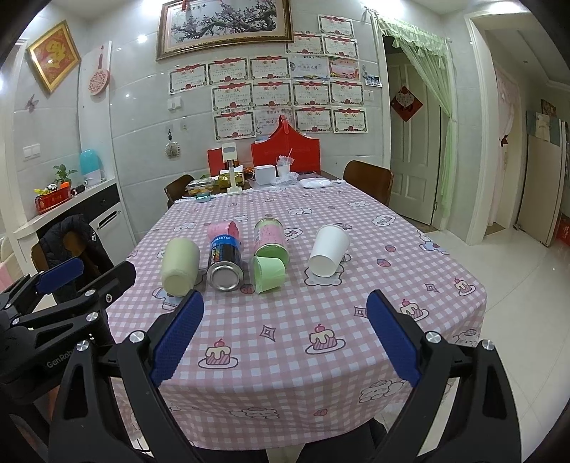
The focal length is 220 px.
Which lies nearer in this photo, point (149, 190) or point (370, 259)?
point (370, 259)

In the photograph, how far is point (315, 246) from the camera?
403 millimetres

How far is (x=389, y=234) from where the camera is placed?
1.730 feet

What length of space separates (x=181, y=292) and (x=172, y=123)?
1.345 meters

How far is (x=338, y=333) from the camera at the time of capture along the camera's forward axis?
0.908 ft

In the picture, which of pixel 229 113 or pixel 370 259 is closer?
pixel 370 259

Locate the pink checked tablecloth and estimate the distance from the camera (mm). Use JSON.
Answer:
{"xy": [285, 342], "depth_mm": 272}

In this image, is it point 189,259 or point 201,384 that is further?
point 189,259

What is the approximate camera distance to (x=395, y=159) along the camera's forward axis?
88.61 inches

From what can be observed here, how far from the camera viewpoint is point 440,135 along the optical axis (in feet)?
5.476

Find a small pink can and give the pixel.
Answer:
[221, 229]

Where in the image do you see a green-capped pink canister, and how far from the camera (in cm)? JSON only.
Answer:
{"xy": [269, 249], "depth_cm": 38.9}

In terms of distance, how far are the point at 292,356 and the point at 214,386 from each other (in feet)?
0.351

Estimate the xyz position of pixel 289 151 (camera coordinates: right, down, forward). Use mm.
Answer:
(28, -475, 1240)

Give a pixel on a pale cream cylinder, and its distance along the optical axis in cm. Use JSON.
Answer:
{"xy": [179, 265], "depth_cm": 34.5}

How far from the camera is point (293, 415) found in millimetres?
241

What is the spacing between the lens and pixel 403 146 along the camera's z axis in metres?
2.101

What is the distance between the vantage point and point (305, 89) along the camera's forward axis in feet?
4.178

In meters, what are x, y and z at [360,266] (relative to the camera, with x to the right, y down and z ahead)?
(0.150, 0.069, 0.415)

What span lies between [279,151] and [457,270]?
1.114 m

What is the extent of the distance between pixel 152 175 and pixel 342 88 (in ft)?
4.919
